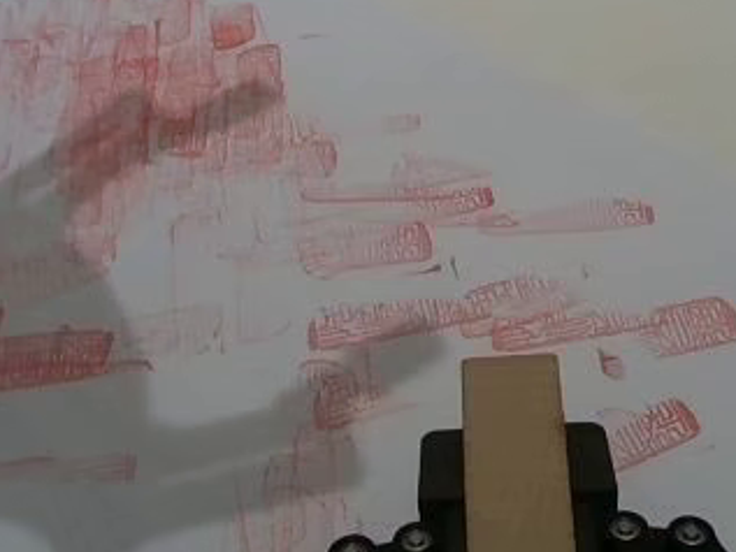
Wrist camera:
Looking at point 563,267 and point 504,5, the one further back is point 504,5.
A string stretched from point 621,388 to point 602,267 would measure 27 mm.
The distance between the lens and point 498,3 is 230 mm.
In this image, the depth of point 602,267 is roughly 190 mm.
